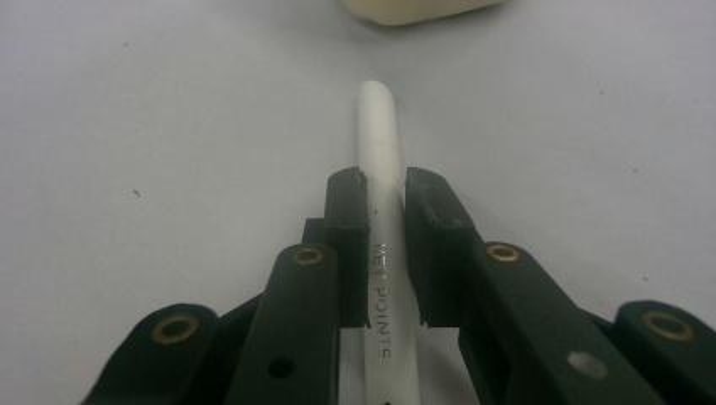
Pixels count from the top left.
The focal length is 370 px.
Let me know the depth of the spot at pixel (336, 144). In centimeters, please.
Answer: Roughly 12.6 cm from the viewpoint.
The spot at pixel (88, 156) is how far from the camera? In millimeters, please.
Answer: 127 mm.
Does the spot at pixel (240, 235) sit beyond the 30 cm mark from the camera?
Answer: No.
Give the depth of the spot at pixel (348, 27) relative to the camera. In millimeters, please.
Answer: The spot at pixel (348, 27) sits about 154 mm away.
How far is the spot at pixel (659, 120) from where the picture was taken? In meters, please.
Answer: Around 0.128 m.
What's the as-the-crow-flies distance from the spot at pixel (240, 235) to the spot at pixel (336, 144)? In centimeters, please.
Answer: Approximately 4.4 cm.
